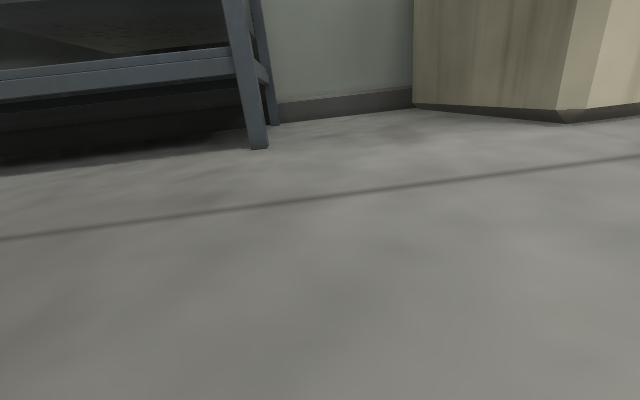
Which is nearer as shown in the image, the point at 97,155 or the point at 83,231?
the point at 83,231

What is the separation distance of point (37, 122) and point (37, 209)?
116.6cm

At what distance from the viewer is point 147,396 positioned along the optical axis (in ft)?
0.36

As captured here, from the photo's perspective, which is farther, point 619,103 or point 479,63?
point 479,63

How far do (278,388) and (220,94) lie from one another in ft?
4.12

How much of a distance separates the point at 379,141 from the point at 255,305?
19.08 inches

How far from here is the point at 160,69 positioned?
0.57 m

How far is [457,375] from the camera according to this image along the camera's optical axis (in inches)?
4.12

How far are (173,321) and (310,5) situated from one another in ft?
4.13

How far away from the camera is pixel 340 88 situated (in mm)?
1201

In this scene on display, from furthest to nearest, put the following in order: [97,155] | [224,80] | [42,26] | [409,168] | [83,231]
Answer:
[224,80]
[97,155]
[42,26]
[409,168]
[83,231]

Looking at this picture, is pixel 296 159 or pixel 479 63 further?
pixel 479 63

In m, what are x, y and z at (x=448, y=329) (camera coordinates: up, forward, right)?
(-0.059, 0.124, 0.059)

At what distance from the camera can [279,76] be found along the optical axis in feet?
3.81

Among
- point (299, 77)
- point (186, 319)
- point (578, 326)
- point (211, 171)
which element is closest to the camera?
point (578, 326)

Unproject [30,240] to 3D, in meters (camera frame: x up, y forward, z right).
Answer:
(-0.041, 0.274, -0.293)

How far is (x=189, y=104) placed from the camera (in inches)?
46.10

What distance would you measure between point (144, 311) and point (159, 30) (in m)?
0.91

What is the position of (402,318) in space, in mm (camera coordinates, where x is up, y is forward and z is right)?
(-58, 133, 40)

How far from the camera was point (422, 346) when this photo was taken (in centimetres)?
11.8

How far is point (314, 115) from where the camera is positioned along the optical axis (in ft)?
4.00

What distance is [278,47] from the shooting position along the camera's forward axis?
112.3 cm

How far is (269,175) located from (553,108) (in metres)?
0.56
